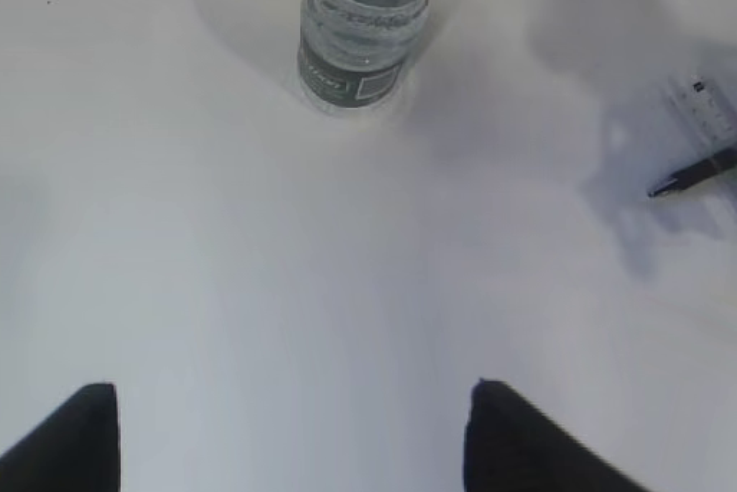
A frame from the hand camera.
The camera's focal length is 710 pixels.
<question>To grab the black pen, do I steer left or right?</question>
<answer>For alignment with the black pen, the direction of travel is right.</answer>
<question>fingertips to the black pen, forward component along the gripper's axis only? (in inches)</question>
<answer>The remaining forward travel before the fingers are even with the black pen is 12.1 in.</answer>
